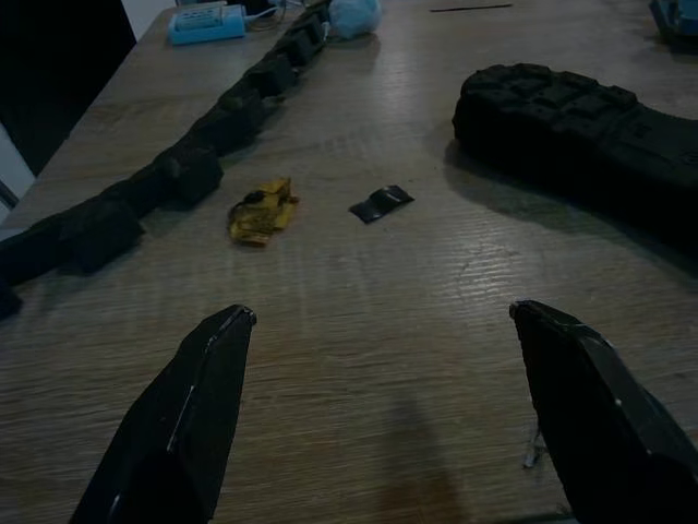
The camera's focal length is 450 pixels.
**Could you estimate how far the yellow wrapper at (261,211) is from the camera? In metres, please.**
Depth: 0.248 metres.

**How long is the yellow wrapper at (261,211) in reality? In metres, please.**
I'd guess 0.045 metres.

